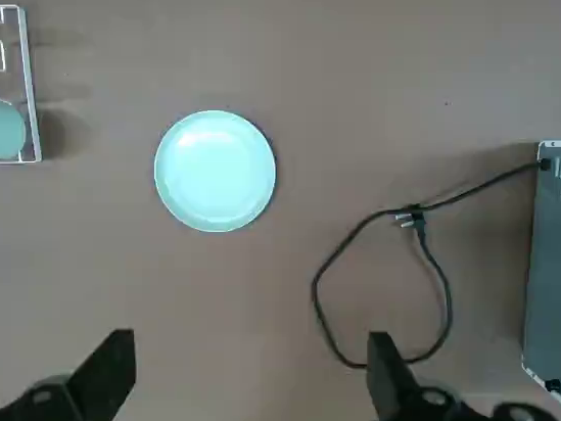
Depth estimate for pixel <35, 342>, please. (Unit: cm) Answer in JSON.
=> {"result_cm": 61.4}
Depth estimate for pixel <483, 383>, please. (Unit: cm) Answer in JSON.
=> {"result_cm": 62.5}
Depth estimate for pixel <208, 374>, please. (Unit: cm) Answer in JSON.
=> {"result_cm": 62.2}
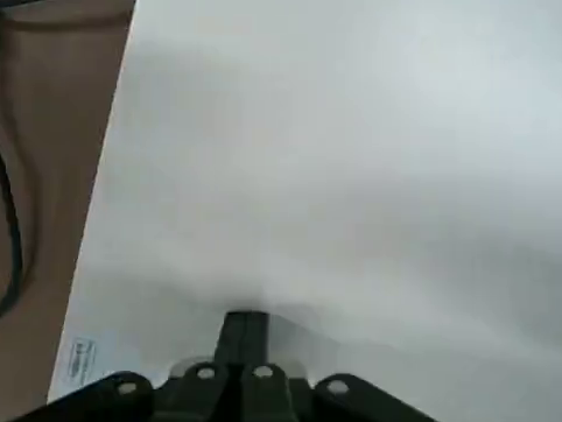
Depth estimate for pixel <420, 222>, please. (Unit: cm) Answer in JSON.
=> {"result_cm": 14.7}
Depth estimate for pixel <134, 143>, please. (Unit: cm) Answer in JSON.
=> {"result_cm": 14.3}
Depth estimate for pixel <512, 131>, please. (Unit: cm) Answer in JSON.
=> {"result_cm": 13.9}
